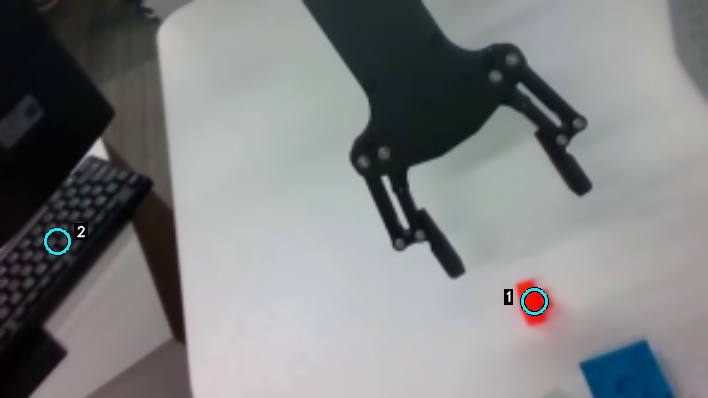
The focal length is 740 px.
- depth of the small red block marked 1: 0.36 m
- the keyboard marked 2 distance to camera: 0.81 m
